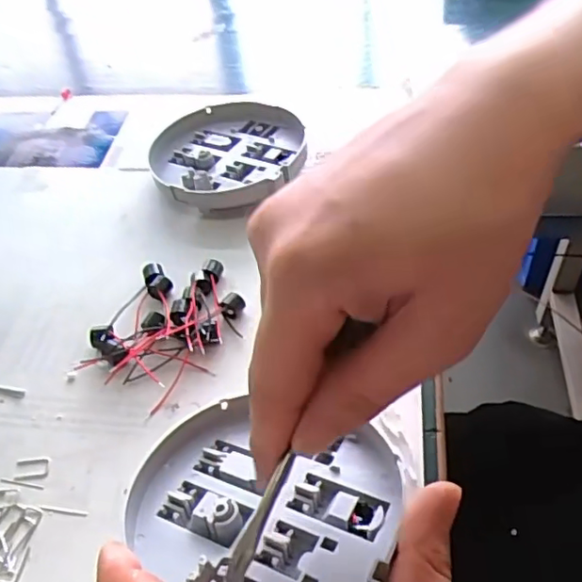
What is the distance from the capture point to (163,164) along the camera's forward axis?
40.3cm

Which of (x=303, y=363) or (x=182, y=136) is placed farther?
(x=182, y=136)

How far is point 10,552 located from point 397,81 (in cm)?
110.9

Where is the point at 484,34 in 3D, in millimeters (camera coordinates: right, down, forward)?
(257, -341, 796)

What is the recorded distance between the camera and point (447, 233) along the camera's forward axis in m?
0.165

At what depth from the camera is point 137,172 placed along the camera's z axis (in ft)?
1.388

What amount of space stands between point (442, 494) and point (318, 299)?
0.091 metres

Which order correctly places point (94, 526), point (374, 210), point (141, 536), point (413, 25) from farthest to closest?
point (413, 25), point (94, 526), point (141, 536), point (374, 210)

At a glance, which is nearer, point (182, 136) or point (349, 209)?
point (349, 209)

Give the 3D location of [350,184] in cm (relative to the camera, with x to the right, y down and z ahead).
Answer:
(1.8, -3.1, 17.6)

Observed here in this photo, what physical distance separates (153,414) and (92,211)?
203mm

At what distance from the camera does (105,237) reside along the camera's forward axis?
0.442 m

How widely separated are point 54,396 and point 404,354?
7.76 inches

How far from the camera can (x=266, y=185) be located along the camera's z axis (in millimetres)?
362

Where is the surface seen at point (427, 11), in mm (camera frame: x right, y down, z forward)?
(211, -432, 926)

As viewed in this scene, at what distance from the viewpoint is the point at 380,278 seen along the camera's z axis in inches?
6.61

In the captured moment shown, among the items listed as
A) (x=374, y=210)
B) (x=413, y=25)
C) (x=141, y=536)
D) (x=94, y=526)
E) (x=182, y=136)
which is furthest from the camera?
(x=413, y=25)

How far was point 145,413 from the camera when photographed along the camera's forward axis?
11.38 inches

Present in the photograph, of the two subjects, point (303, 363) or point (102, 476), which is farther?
point (102, 476)

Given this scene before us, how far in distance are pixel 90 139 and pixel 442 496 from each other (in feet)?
1.220

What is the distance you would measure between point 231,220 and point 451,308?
0.228 m

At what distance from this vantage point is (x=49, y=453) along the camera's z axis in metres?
0.278

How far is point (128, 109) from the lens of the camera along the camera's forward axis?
0.498 meters
